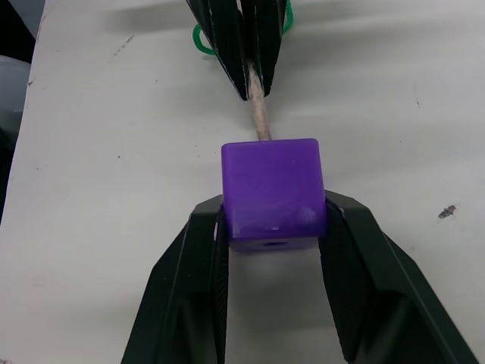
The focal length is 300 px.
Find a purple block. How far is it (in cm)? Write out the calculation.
Location: (273, 192)
Opposite edges: (224, 197), (324, 192)
Apparent span = sqrt((324 - 224)^2 + (197 - 192)^2) = 100 px
Actual span: about 2.8 cm
Depth = focal length * actual span / apparent span = 300 * 2.8 / 100 = 8.4 cm
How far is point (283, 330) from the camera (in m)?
0.083
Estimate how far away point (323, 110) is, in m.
0.121
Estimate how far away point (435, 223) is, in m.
0.103
